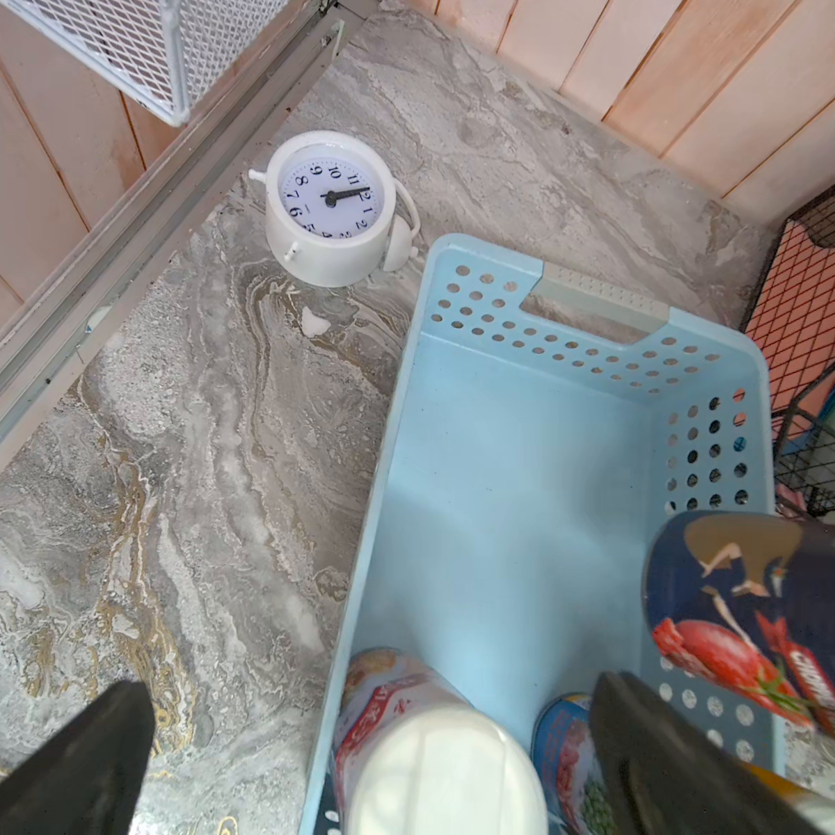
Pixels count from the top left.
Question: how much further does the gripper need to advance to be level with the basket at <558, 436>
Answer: 0.23 m

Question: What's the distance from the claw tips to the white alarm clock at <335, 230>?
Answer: 0.27 m

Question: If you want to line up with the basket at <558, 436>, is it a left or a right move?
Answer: right

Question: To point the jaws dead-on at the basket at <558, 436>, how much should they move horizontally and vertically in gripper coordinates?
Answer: 0.13 m to the right / 0.06 m down

